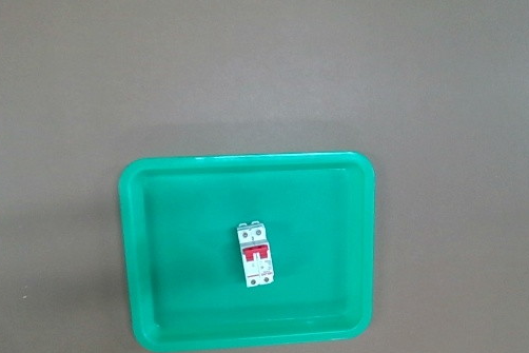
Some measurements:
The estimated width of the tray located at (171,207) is 13.1 inches.
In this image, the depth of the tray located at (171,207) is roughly 21.6 inches.
